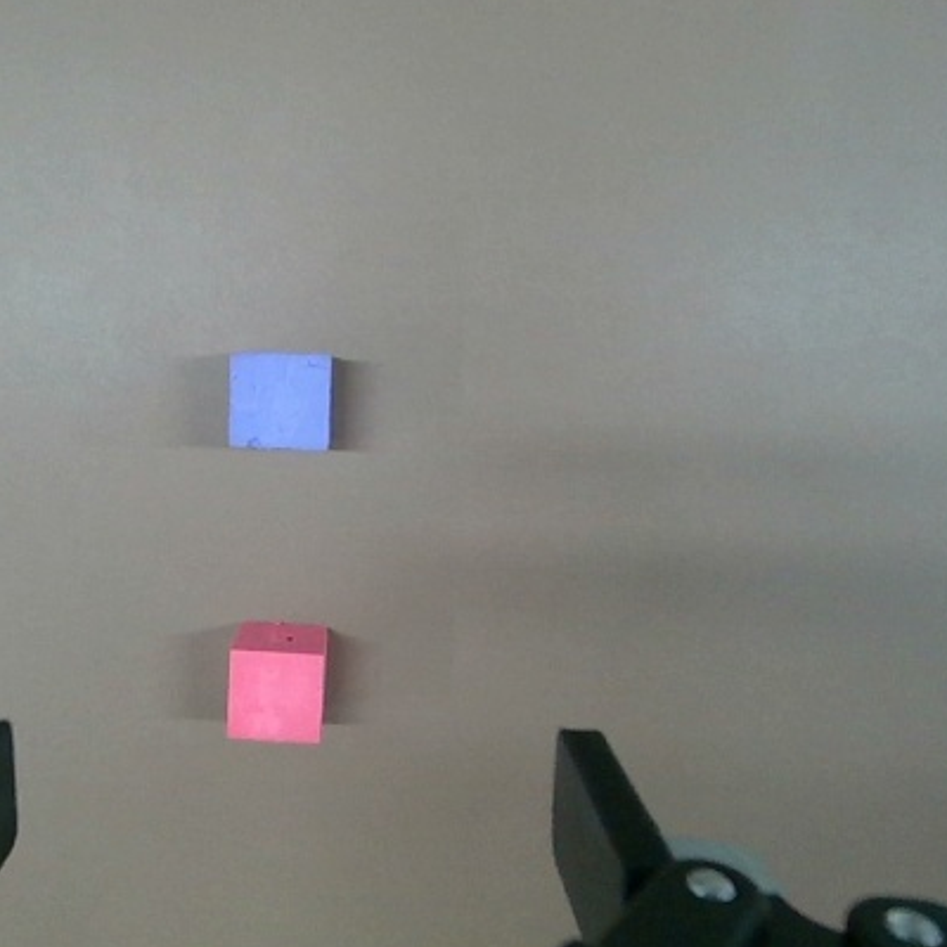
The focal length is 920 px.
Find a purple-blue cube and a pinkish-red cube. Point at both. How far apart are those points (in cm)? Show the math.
Purple-blue cube: pixel (282, 401), depth ≈ 56.5 cm
Pinkish-red cube: pixel (278, 685), depth ≈ 58.3 cm
Difference across the image ≈ 18.0 cm
Depth difference = 58.3 - 56.5 = 1.8 cm
Straight-line distance = √(difference across the image² + depth difference²) = √(18.0² + 1.8²) = 18.1 cm
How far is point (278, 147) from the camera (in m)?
0.61
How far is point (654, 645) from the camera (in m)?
0.64
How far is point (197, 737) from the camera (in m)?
0.65
